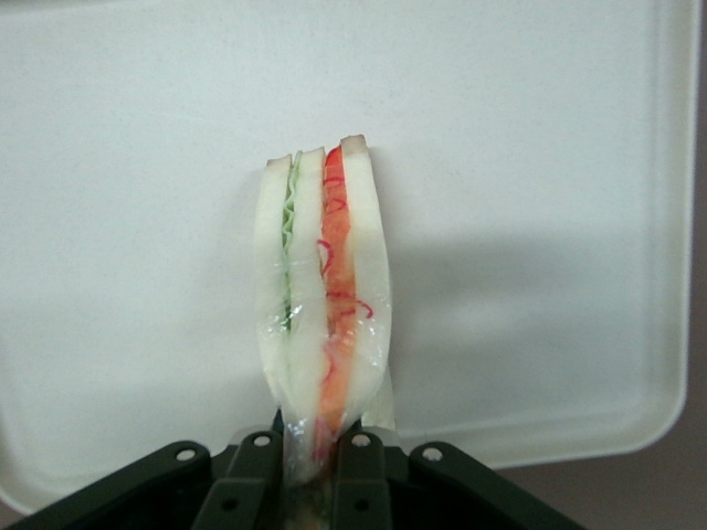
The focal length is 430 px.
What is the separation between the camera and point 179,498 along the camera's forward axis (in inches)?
4.04

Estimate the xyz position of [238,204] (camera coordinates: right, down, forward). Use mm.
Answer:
(-59, -33, 214)

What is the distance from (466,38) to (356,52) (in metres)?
0.052

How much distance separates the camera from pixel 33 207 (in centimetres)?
21.3

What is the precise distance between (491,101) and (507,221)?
0.193ft

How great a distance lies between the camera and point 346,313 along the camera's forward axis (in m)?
0.142

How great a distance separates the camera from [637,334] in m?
0.227

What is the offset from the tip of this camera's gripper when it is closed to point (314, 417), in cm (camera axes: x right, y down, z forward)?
(0.0, -0.9, -3.8)

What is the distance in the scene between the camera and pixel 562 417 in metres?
0.236

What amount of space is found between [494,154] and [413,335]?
0.329 ft

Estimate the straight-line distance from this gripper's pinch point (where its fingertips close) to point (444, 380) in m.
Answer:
0.091

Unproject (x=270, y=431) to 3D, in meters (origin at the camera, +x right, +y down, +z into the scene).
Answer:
(-0.025, 0.047, 0.125)

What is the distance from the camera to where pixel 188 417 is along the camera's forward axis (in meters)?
0.237

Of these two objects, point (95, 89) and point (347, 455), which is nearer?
point (347, 455)

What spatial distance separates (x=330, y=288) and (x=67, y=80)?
6.68 inches

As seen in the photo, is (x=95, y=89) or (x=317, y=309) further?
(x=95, y=89)

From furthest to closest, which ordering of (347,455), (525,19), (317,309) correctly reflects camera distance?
(525,19)
(317,309)
(347,455)

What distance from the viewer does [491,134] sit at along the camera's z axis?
8.15 inches

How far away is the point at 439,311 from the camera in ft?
0.737

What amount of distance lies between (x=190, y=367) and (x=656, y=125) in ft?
0.875

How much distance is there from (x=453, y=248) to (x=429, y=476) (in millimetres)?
134

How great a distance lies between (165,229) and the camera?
216mm

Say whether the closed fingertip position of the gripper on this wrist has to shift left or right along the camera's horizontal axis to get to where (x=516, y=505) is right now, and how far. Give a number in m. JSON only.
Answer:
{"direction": "right", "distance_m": 0.047}

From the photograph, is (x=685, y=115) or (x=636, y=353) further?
(x=636, y=353)

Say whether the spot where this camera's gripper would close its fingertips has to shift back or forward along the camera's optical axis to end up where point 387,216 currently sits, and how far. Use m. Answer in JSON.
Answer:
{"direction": "forward", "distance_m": 0.051}

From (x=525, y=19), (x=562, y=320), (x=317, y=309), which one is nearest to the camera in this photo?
(x=317, y=309)

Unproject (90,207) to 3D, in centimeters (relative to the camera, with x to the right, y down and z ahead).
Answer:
(-13.4, -3.2, 21.4)
